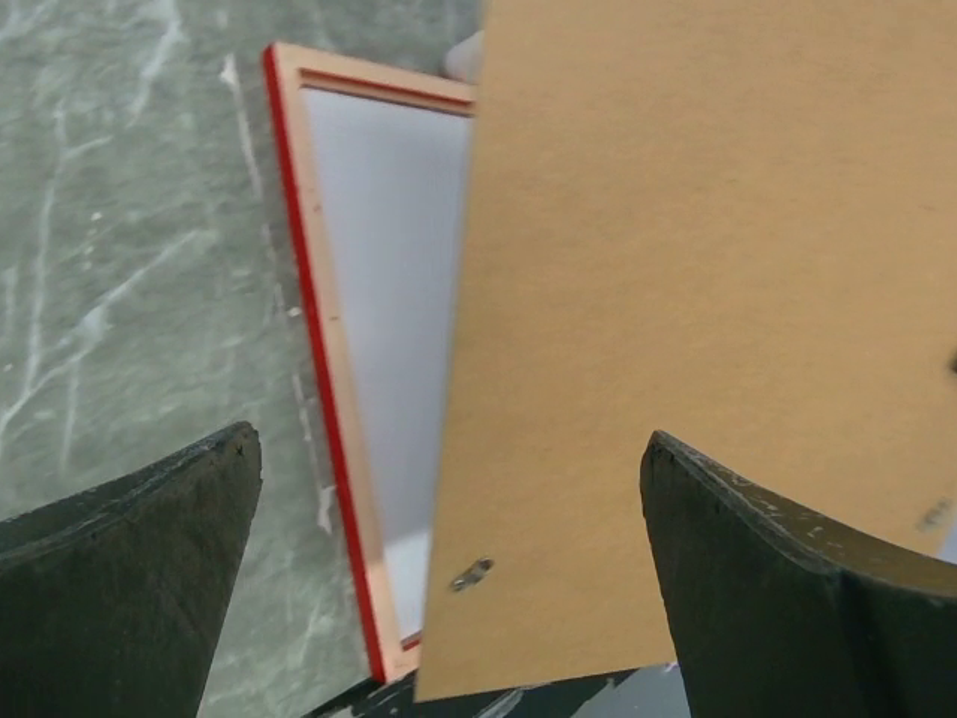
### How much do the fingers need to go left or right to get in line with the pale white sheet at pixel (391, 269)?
0.062 meters to the left

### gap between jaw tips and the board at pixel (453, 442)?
around 0.106 meters

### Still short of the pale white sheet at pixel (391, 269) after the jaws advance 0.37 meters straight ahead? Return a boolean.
false

